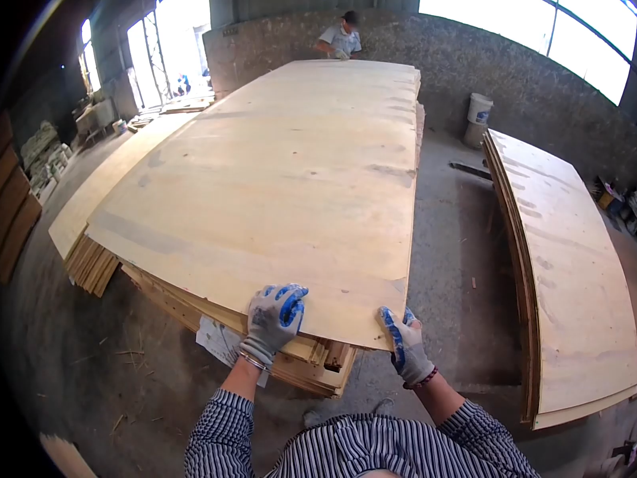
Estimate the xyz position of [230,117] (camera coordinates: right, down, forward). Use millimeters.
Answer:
(-469, -607, 1082)

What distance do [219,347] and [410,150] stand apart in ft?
2.66

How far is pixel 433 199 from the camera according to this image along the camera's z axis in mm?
1972

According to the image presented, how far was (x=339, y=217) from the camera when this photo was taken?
59.2 centimetres

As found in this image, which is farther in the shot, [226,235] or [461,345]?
[461,345]

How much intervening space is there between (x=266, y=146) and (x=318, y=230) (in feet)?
1.51

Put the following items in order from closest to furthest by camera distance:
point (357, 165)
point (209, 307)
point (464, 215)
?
point (209, 307)
point (357, 165)
point (464, 215)

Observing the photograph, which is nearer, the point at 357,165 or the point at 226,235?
the point at 226,235

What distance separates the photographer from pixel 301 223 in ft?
1.93

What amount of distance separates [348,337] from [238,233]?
1.169 feet

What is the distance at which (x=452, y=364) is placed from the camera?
3.901ft

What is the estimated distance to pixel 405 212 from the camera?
580 millimetres

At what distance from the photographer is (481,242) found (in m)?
1.58

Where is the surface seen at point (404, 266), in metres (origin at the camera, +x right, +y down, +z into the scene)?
(0.182, 0.060, 0.494)

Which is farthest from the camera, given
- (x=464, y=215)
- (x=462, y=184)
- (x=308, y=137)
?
(x=462, y=184)

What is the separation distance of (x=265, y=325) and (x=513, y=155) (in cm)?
225.4

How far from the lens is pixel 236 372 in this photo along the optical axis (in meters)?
0.37

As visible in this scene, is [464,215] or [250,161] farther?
[464,215]

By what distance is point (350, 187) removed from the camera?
661mm

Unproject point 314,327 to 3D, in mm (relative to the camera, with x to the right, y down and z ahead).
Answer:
(-10, 163, 435)

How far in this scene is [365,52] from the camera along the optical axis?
241.5 cm

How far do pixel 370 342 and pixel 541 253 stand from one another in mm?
1262

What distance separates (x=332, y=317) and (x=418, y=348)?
0.17 m
